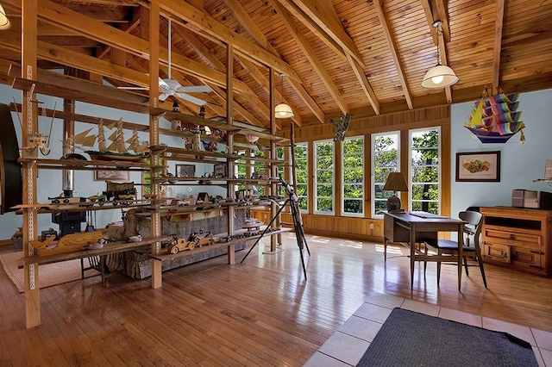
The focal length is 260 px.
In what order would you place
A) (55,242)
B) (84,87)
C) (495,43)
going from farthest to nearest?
(495,43), (84,87), (55,242)

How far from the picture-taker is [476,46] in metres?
4.21

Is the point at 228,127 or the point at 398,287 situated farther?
the point at 228,127

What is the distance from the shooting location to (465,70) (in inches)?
183

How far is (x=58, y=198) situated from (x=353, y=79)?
213 inches

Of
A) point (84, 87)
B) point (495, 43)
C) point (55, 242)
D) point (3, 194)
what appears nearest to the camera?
point (3, 194)

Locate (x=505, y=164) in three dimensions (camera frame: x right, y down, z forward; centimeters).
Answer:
(398, -32, 452)

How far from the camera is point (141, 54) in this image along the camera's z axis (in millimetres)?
4426

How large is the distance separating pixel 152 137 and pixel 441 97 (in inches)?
211

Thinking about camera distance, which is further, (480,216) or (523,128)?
(523,128)

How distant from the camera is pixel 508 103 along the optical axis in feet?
14.2

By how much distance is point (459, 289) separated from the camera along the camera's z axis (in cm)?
318

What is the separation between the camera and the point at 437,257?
320cm

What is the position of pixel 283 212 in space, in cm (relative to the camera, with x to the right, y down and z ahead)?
(21, 82, 746)

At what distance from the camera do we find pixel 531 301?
2896mm

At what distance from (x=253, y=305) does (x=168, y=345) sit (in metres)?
0.94

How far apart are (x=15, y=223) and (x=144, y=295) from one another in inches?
198

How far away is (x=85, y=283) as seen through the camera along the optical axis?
3502 millimetres

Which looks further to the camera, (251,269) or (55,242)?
(251,269)

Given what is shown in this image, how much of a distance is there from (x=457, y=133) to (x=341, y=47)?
2763 mm

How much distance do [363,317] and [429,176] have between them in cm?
398

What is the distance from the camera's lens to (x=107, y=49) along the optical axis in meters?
5.49

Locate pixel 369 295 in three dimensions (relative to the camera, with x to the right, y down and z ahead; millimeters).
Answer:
(1098, 1311, 3068)
